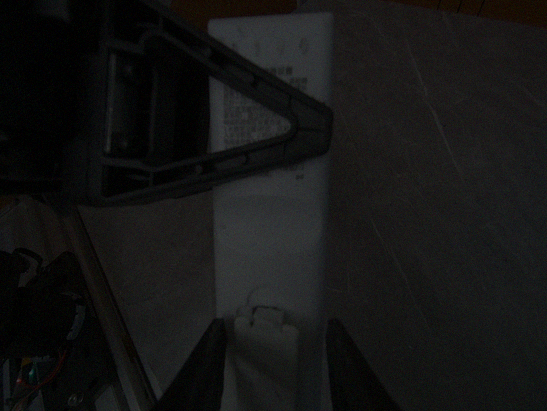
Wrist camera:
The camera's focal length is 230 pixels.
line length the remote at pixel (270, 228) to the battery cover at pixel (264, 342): 41 mm
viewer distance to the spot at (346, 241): 265 mm
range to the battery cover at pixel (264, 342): 91 mm
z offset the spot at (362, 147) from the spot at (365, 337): 100 mm
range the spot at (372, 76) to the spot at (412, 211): 243 mm
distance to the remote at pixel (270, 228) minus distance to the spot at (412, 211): -170 mm
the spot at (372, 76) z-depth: 382 mm
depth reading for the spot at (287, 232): 92 mm
